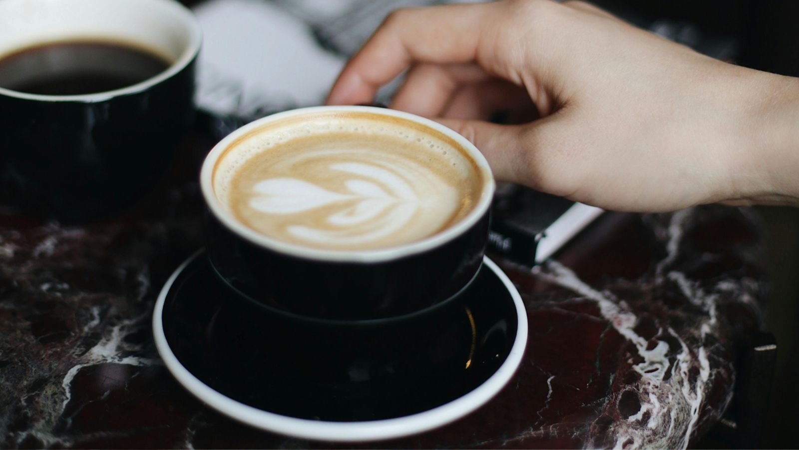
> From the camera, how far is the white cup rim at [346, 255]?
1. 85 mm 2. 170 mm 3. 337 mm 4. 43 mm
3.
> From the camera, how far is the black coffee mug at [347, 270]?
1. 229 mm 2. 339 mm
2.
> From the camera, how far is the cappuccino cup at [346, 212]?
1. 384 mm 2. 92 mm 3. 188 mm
1.
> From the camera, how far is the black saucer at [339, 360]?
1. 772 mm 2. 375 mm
2.
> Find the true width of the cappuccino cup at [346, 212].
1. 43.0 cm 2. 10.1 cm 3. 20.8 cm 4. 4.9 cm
2.
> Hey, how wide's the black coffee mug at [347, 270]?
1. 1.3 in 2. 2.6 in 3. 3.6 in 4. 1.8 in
3.
